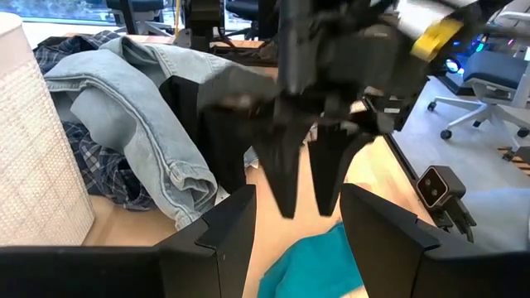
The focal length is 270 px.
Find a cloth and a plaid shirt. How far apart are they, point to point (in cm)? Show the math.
Cloth: at (315, 271), depth ≈ 29.0 cm
Plaid shirt: at (111, 180), depth ≈ 30.7 cm
Gap across the image ≈ 25.2 cm
Depth gap = 30.7 - 29.0 = 1.7 cm
Total distance = √(gap across the image² + depth gap²) = √(25.2² + 1.7²) = 25.3 cm
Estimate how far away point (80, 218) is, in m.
0.285
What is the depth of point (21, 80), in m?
0.197
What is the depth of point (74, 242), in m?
0.279
